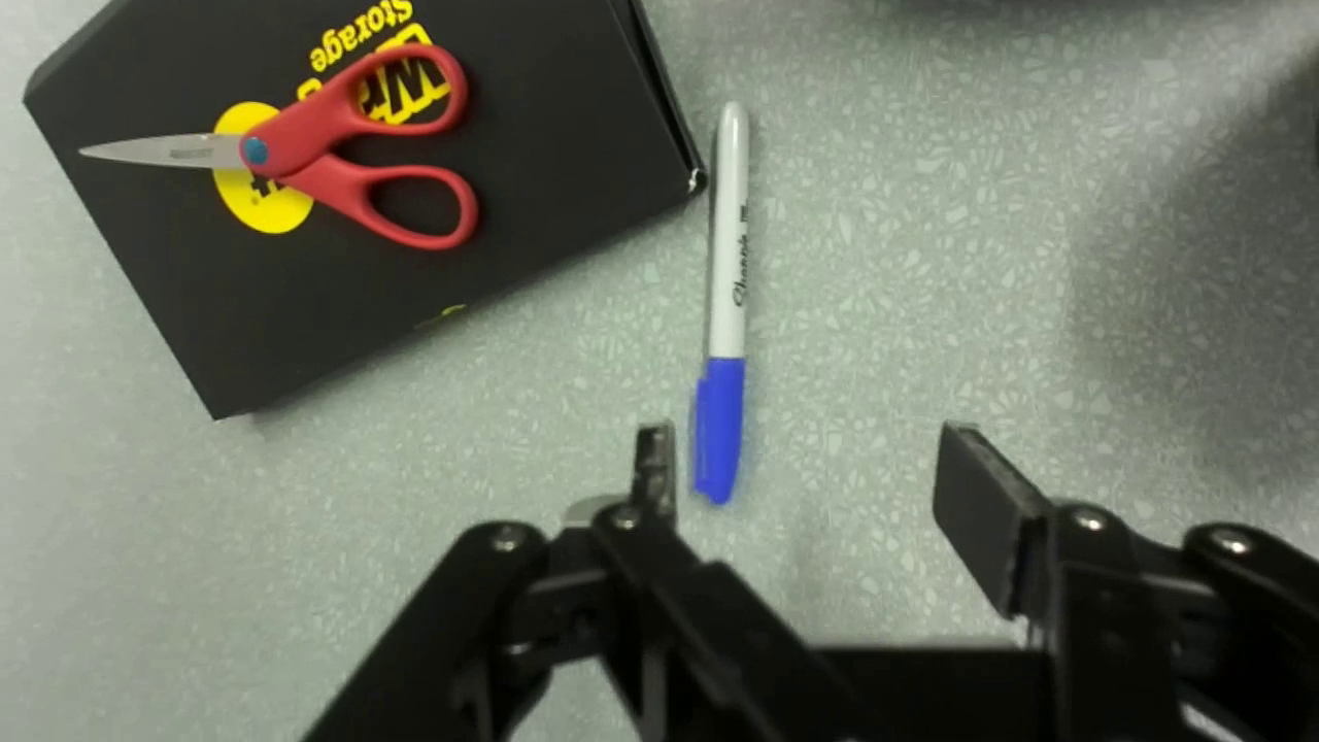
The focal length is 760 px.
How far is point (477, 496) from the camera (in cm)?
31.9
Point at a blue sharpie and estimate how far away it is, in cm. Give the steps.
Pixel: (729, 302)
Endpoints: (714, 504), (733, 101)
Size in the image = √((733 − 714)² + (504 − 101)²) = 403 px
Actual size ≈ 13.9 cm
Depth = focal length × actual size / size in the image = 760 × 13.9 / 403 = 26.2 cm
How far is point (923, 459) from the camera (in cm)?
24.7
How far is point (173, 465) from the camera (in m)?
0.394
